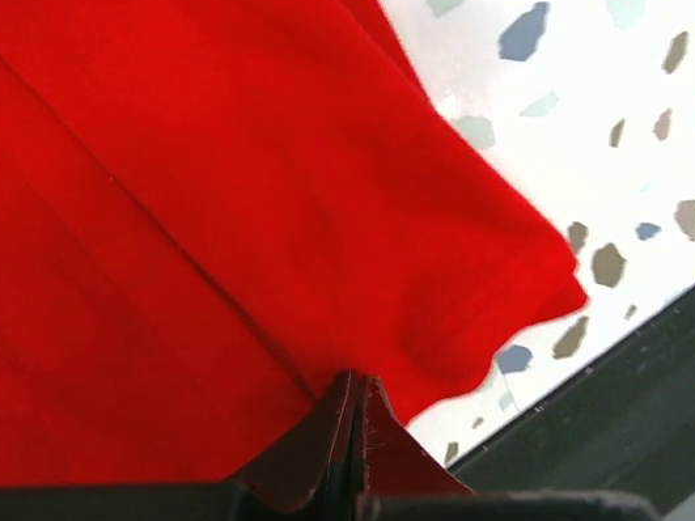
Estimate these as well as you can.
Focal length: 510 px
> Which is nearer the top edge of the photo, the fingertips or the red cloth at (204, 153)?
The red cloth at (204, 153).
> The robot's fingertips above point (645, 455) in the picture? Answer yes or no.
Yes.
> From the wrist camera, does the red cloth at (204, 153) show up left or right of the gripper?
left
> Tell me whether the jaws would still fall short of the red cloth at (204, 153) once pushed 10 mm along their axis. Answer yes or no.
Yes.
